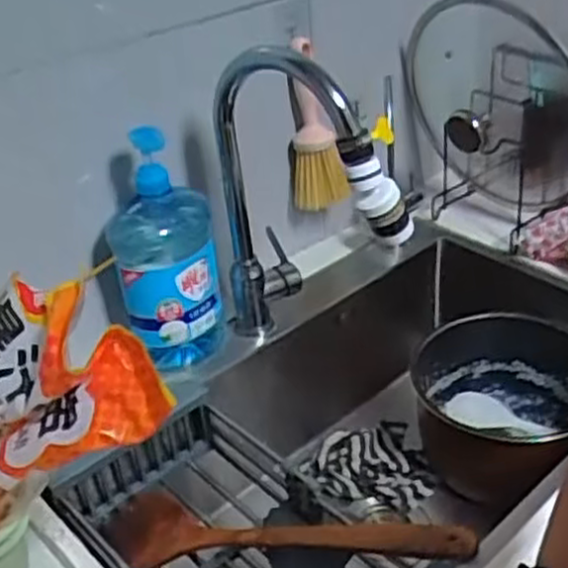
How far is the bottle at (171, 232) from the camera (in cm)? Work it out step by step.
Edge pixels: (134, 128), (192, 364)
Actual size ≈ 26.0 cm
Size in pixels = √((192 − 134)² + (364 − 128)²) = 243 px
Focal length ≈ 780 px
Distance = focal length × actual size ÷ size in pixels = 780 × 26.0 ÷ 243 = 83.5 cm
